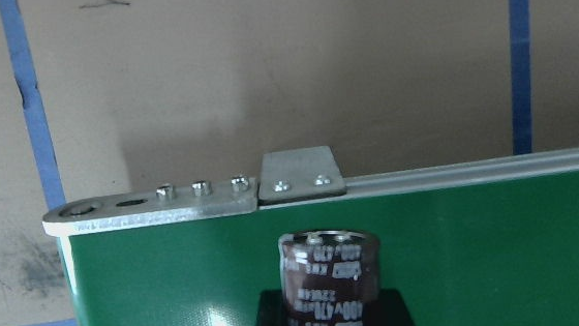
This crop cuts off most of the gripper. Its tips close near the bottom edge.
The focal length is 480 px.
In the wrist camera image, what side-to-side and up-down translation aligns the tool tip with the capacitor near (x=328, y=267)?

Move 0.1 inches left and 1.1 inches up.

